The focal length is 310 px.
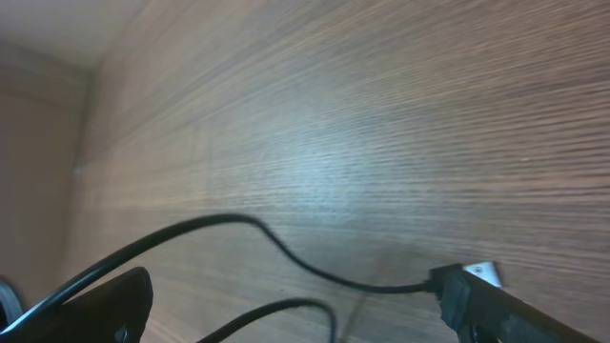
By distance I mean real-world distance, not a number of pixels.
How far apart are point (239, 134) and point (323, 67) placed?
0.359 feet

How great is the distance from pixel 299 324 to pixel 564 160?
18.2cm

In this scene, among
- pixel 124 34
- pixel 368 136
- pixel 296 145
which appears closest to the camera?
pixel 368 136

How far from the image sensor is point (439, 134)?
0.172 m

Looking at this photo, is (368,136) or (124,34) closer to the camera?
(368,136)

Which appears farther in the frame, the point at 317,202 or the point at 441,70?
the point at 317,202

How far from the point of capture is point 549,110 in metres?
0.140

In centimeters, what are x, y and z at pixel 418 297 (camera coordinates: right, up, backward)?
(6.3, -6.9, -16.6)

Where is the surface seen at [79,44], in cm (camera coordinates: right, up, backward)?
(-50.8, 28.9, -69.9)

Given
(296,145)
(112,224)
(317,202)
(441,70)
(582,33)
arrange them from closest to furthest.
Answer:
1. (582,33)
2. (441,70)
3. (317,202)
4. (296,145)
5. (112,224)

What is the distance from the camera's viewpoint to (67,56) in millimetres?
745

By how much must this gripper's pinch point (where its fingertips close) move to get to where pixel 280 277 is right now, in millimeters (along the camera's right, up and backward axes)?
(-16, -47, -142)

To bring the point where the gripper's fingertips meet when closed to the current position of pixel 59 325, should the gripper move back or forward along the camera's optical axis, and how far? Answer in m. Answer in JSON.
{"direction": "back", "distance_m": 0.035}

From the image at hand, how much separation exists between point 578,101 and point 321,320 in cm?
18.4

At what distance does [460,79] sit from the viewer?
6.63 inches

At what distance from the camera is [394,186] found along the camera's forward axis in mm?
185

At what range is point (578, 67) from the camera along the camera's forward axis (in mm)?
135

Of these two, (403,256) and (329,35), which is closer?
(403,256)

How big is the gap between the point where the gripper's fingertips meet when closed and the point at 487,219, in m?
0.107

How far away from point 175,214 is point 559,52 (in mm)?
367

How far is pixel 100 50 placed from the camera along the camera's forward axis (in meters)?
0.722

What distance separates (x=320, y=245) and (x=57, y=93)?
34.00 inches

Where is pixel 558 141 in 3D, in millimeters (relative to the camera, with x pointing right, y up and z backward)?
(114, 13, -136)

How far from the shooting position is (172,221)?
0.370 metres

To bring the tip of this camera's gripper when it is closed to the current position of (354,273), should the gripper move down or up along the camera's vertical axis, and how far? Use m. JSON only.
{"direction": "down", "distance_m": 0.030}

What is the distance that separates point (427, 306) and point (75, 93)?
3.086 feet

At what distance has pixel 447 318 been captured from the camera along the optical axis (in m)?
0.096
